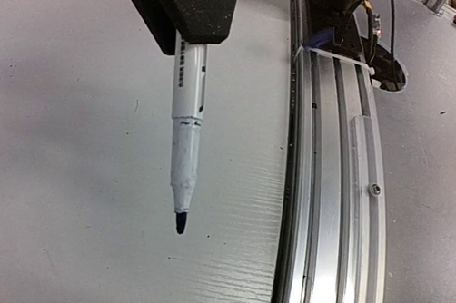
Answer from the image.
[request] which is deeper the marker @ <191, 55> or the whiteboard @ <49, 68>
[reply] It's the whiteboard.
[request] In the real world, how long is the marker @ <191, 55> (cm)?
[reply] Around 6.0 centimetres long.
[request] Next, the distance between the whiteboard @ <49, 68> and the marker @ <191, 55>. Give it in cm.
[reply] 28.3 centimetres
